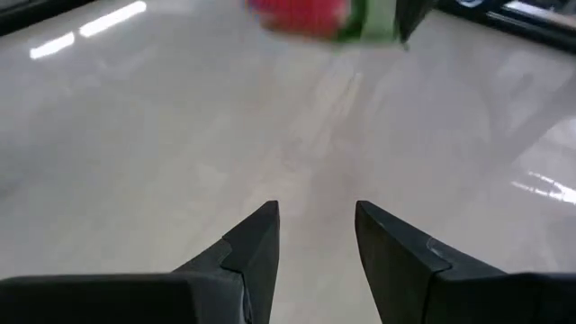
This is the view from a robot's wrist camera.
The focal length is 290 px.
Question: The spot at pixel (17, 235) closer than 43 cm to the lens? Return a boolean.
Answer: True

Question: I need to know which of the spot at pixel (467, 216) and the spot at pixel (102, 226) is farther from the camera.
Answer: spot at pixel (467, 216)

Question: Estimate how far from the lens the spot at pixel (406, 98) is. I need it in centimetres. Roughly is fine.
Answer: 38

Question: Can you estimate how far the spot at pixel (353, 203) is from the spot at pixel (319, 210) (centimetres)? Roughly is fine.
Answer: 3

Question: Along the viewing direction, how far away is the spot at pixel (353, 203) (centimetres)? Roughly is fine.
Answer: 27

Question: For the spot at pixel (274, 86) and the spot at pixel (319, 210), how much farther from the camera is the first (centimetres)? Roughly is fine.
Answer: 9

